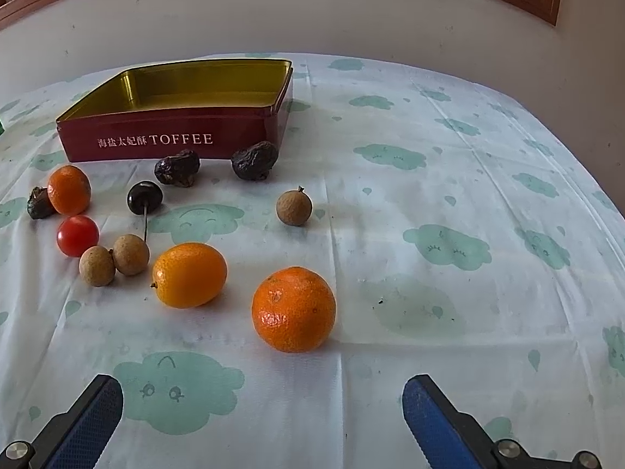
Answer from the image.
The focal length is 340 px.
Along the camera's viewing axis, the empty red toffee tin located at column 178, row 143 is 0.279 m out.
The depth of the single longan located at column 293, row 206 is 0.215 m.
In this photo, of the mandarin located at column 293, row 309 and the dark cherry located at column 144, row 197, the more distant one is the dark cherry.
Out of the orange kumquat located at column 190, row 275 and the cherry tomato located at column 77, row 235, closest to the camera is the orange kumquat.
